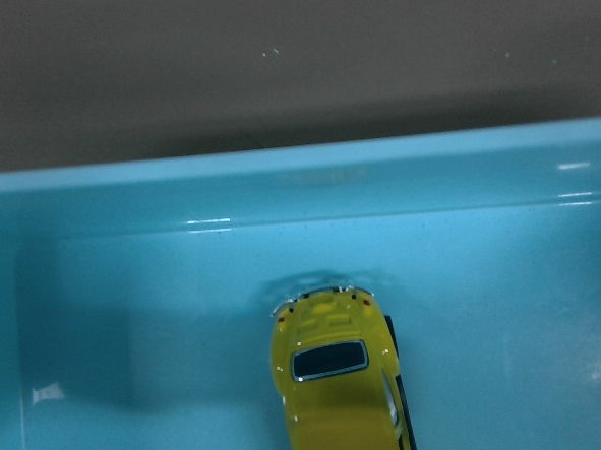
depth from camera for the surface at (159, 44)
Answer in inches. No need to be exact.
I'd estimate 8 in.
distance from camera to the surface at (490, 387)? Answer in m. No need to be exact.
I'd estimate 0.19 m.
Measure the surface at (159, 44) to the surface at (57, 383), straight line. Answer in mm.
157 mm or so.
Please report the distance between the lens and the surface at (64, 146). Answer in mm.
Around 215 mm.
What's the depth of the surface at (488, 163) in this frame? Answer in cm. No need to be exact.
11 cm, roughly.
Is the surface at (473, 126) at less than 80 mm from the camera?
no
